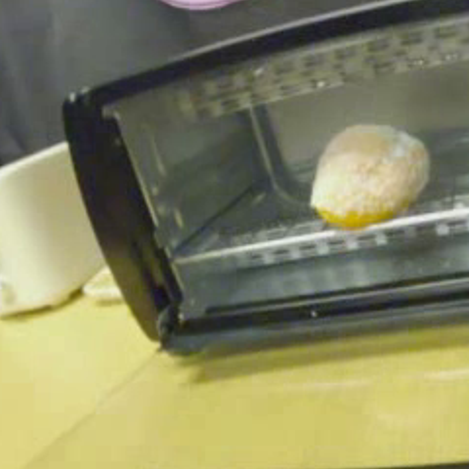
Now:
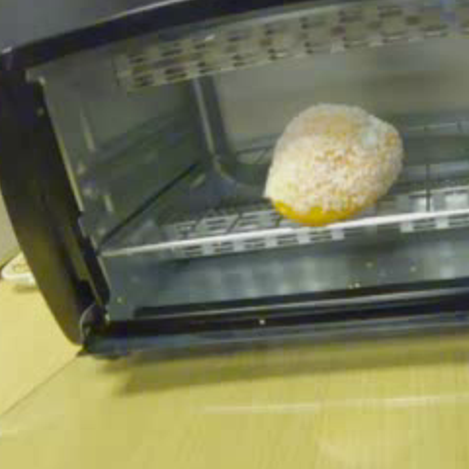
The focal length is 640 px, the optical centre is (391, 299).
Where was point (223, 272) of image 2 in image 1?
[283, 277]
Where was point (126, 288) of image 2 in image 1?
[196, 291]
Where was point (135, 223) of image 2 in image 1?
[204, 235]
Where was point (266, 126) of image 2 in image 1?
[312, 146]
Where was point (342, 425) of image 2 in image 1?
[383, 396]
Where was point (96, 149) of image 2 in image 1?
[166, 173]
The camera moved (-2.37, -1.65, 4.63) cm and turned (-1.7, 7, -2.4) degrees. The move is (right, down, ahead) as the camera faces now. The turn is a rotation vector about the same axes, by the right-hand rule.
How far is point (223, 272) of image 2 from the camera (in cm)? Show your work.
In image 1: (283, 277)
Lens distortion: too large to triangulate
Depth by eye ≈ 35.8 cm
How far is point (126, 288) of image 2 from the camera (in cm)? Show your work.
In image 1: (196, 291)
Lens distortion: too large to triangulate
Depth by eye ≈ 33.6 cm
